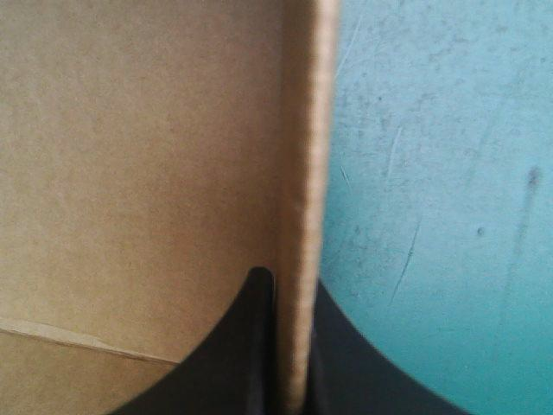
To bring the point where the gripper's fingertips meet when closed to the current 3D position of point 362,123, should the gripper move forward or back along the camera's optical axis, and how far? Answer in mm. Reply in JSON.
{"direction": "forward", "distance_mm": 98}

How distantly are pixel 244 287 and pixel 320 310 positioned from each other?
0.068 ft

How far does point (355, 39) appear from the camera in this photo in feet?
0.71

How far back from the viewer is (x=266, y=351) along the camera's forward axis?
0.09 metres

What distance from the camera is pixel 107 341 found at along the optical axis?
186mm

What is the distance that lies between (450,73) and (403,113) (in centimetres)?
3.0

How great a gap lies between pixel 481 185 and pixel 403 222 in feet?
0.14

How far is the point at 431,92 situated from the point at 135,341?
0.18 meters

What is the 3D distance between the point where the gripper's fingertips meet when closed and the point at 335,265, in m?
0.11

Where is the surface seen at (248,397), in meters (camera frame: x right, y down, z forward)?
(-0.004, 0.031, 0.064)

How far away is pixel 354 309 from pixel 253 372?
0.17 metres

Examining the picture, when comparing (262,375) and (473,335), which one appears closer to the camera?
(262,375)

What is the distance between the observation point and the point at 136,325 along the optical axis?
0.602 ft

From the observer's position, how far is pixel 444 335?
0.23 metres

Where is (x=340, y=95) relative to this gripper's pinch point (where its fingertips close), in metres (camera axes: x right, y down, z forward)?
(0.032, -0.079, 0.097)

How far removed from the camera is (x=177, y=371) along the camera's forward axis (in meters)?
0.07

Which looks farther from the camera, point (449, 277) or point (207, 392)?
point (449, 277)

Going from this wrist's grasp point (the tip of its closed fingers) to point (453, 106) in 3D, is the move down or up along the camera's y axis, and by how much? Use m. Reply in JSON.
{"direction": "up", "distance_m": 0.073}

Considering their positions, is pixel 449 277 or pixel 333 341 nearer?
pixel 333 341

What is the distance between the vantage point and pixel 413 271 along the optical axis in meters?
0.23

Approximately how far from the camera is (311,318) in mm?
91

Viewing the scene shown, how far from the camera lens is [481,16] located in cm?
21.3

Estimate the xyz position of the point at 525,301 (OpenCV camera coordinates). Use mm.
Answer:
(131, 60, 226)

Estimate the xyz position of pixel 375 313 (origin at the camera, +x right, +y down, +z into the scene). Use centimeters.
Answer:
(5.4, 6.8, 23.0)

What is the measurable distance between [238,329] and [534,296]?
7.91 inches
